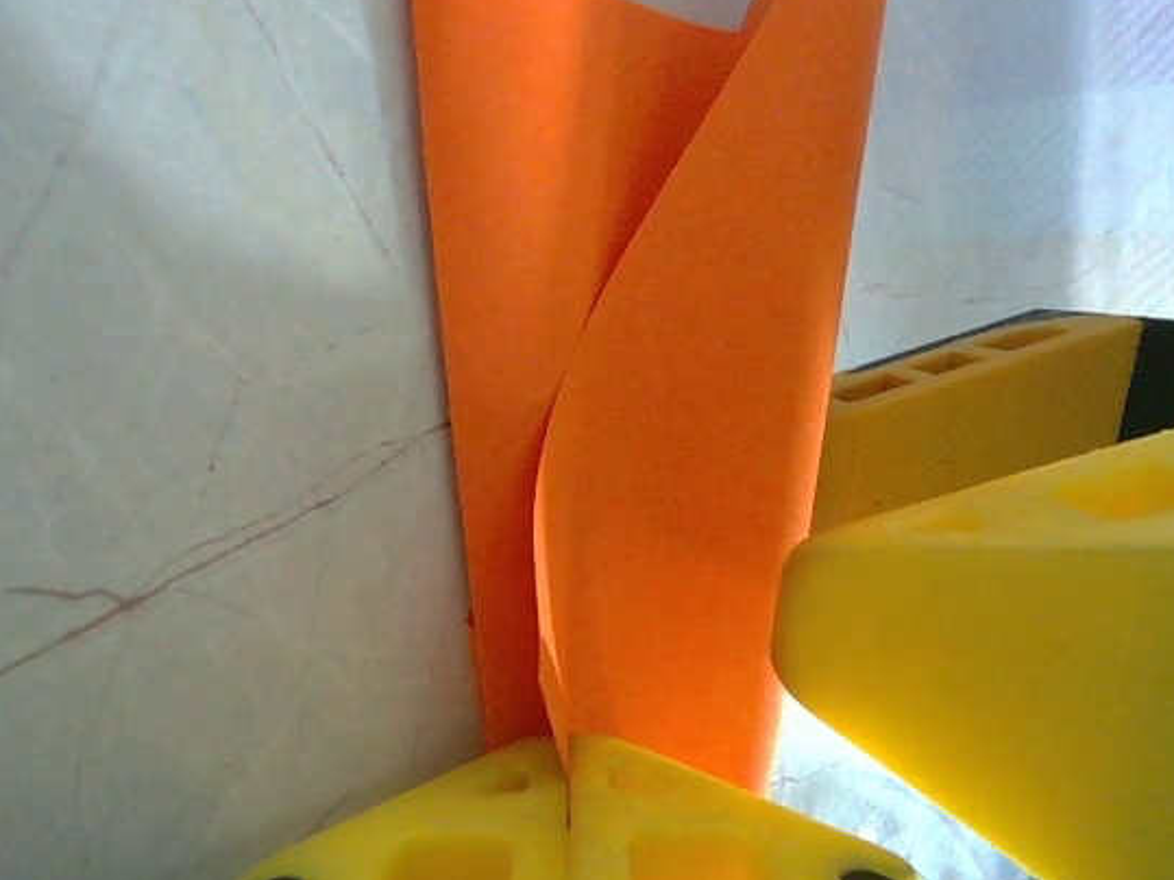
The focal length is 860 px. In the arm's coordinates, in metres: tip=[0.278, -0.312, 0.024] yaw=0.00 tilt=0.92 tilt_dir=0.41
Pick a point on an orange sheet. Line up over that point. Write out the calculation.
Orange sheet: at (682, 447)
Where the gripper would land: (567, 784)
Error right in the image ≈ 0.010 m
Error up in the image ≈ 0.036 m
Image right, in the arm's axes = (cos(yaw), sin(yaw)) = (cos(0.00), sin(0.00)) = (1.000, 0.000)
Image up, in the arm's axes = (-sin(yaw), cos(yaw)) = (0.000, 1.000)
Move = error right × image right + error up × image up = 0.010 × (1.000, 0.000) + 0.036 × (0.000, 1.000) = (0.010, 0.036) m
Target = tip + move = (0.278, -0.312) + (0.010, 0.036) = (0.288, -0.276) m
Length of the move = √(0.010² + 0.036²) = 0.037 m
Lined up to begin with (within 0.02 m)? 0.037 ≥ 0.02, so no
